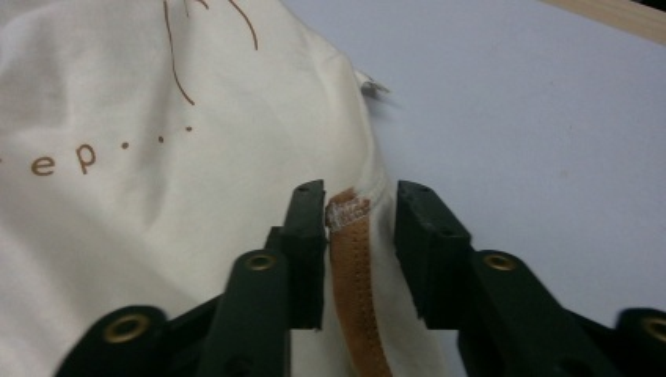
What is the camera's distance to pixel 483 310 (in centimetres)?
6.1

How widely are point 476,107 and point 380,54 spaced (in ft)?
0.180

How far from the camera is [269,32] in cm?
17.2

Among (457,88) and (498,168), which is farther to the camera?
(457,88)

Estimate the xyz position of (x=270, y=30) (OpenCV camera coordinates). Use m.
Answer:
(-0.031, -0.080, 0.172)

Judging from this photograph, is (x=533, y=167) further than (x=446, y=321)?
Yes

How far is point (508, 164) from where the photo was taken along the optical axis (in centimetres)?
14.7

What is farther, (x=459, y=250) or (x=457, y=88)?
(x=457, y=88)

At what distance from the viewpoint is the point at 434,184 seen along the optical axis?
0.139 m

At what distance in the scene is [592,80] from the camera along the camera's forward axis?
0.578 ft

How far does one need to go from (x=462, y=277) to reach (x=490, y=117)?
0.366 ft

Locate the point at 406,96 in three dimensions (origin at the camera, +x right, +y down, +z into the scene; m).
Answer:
(0.035, -0.043, 0.162)

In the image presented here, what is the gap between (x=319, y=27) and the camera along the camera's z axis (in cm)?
18.2

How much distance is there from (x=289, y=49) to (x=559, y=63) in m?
0.143

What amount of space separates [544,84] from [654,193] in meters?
0.069

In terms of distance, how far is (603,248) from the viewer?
0.430 feet

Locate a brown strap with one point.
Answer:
(354, 267)

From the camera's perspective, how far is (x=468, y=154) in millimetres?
148
